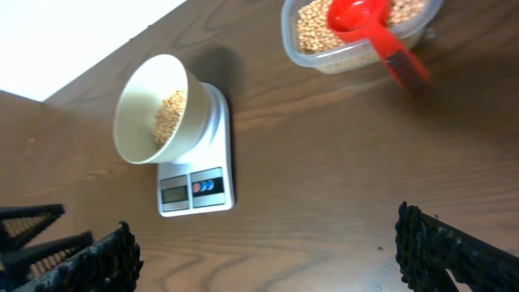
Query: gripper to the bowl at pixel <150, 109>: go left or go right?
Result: Left.
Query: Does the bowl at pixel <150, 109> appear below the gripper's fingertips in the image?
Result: No.
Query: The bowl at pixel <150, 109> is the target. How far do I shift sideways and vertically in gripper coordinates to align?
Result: It's 187 mm left and 63 mm down.
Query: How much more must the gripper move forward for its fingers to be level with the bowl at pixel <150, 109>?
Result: That'd be 365 mm.
